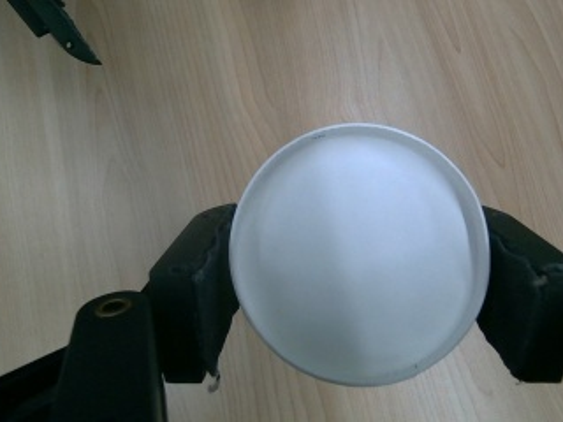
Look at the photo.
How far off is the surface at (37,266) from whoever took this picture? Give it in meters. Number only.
0.296
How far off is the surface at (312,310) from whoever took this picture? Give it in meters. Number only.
0.080
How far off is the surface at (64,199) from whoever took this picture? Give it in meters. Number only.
0.303
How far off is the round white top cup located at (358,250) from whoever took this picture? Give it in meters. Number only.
0.080
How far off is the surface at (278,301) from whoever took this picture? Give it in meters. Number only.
0.081
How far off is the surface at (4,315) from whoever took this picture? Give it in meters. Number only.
0.293
